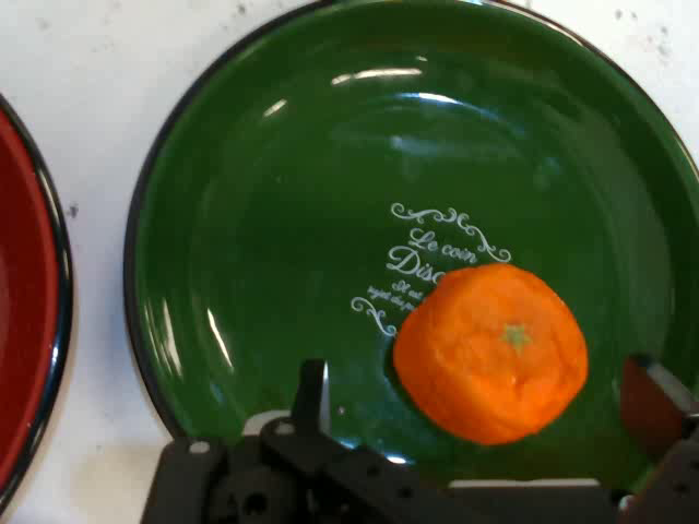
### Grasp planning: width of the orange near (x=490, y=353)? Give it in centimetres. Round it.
about 6 cm

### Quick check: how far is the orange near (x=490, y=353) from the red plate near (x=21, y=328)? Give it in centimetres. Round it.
about 16 cm

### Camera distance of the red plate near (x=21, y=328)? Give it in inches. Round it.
about 9 in

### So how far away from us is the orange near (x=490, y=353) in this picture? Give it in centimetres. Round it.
about 22 cm

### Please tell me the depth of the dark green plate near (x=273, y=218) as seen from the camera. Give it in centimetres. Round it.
about 27 cm

